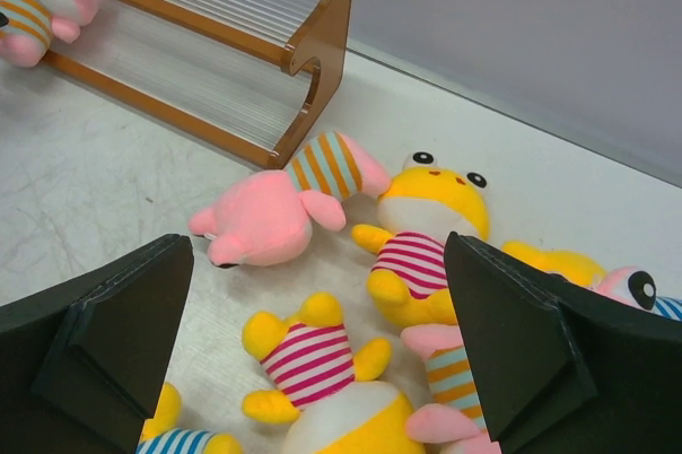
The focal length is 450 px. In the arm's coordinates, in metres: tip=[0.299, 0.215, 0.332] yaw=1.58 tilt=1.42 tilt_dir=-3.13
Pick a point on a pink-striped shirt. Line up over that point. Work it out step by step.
Pink-striped shirt: at (309, 366)
Where the gripper would land: (310, 368)
Error right in the picture: about 0.000 m
Error up in the picture: about 0.002 m
Picture right, in the arm's axes = (cos(yaw), sin(yaw)) = (cos(1.58), sin(1.58)) = (-0.009, 1.000)
Picture up, in the arm's axes = (-sin(yaw), cos(yaw)) = (-1.000, -0.009)
Move = error right * picture right + error up * picture up = 0.000 * (-0.009, 1.000) + 0.002 * (-1.000, -0.009) = (-0.002, 0.000) m
New position = tip + move = (0.299, 0.215) + (-0.002, 0.000) = (0.297, 0.215) m
Length of the move = sqrt((-0.002)^2 + 0.000^2) = 0.002 m
Lined up to begin with (within 0.02 m)? 0.002 < 0.02, so yes
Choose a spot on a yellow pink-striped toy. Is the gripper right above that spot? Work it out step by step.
Yellow pink-striped toy: at (344, 411)
Where the gripper would land: (310, 368)
Error right in the picture: about 0.028 m
Error up in the picture: about -0.033 m
Picture right, in the arm's axes = (cos(yaw), sin(yaw)) = (cos(1.58), sin(1.58)) = (-0.009, 1.000)
Picture up, in the arm's axes = (-sin(yaw), cos(yaw)) = (-1.000, -0.009)
Move = error right * picture right + error up * picture up = 0.028 * (-0.009, 1.000) + (-0.033) * (-1.000, -0.009) = (0.033, 0.028) m
New position = tip + move = (0.299, 0.215) + (0.033, 0.028) = (0.332, 0.243) m
Length of the move = sqrt(0.033^2 + 0.028^2) = 0.043 m
Lined up (within 0.02 m)? 0.043 >= 0.02, so no
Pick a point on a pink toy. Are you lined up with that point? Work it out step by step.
Pink toy: at (259, 225)
Where the gripper would land: (310, 368)
Error right in the picture: about -0.050 m
Error up in the picture: about 0.126 m
Picture right, in the arm's axes = (cos(yaw), sin(yaw)) = (cos(1.58), sin(1.58)) = (-0.009, 1.000)
Picture up, in the arm's axes = (-sin(yaw), cos(yaw)) = (-1.000, -0.009)
Move = error right * picture right + error up * picture up = -0.050 * (-0.009, 1.000) + 0.126 * (-1.000, -0.009) = (-0.126, -0.051) m
New position = tip + move = (0.299, 0.215) + (-0.126, -0.051) = (0.173, 0.164) m
Length of the move = sqrt((-0.126)^2 + (-0.051)^2) = 0.136 m
Lined up (within 0.02 m)? 0.136 >= 0.02, so no
